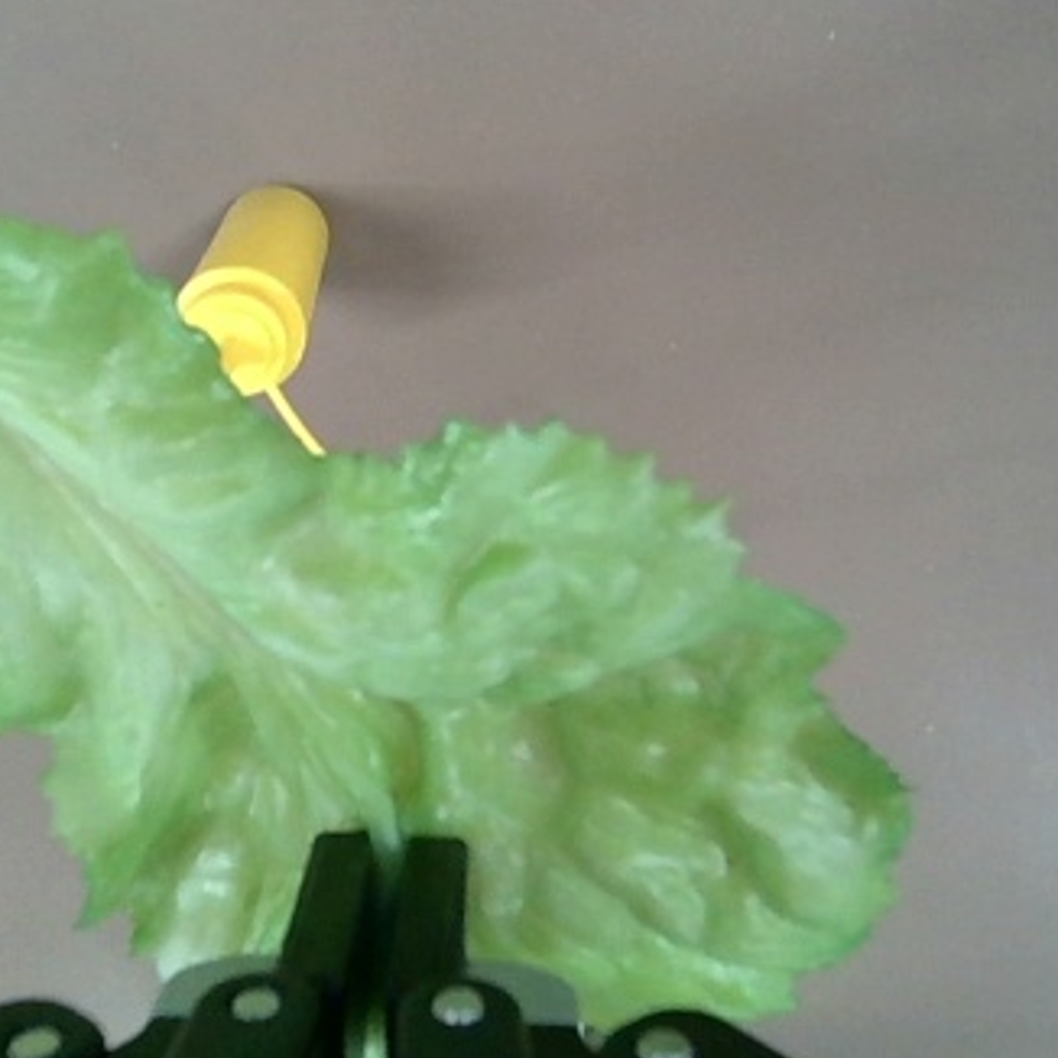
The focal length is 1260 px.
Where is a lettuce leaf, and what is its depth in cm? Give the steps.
Position in the image: (494, 637)
Endpoints: (150, 949), (356, 455)
Size in pixels = √((356 − 150)² + (949 − 455)²) = 535 px
Physical size ≈ 6.6 cm
Depth = focal length × physical size ÷ size in pixels = 1260 × 6.6 ÷ 535 = 15.5 cm
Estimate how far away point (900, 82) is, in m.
0.55
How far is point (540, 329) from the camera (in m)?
0.59
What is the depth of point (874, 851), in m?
0.15
